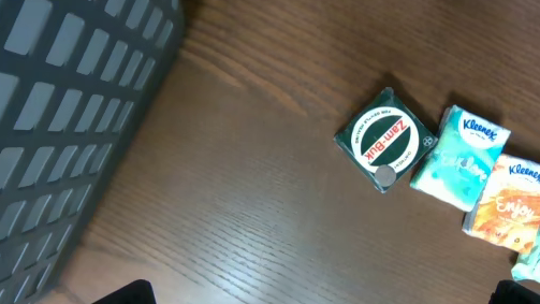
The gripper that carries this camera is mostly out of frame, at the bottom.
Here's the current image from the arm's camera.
Prompt: If you want to line up with the teal tissue pack, is it a left or a right move?
Response: right

Prompt: The teal tissue pack — how far ahead of the fingertips along the approach axis? Report lengths in mm.
Response: 182 mm

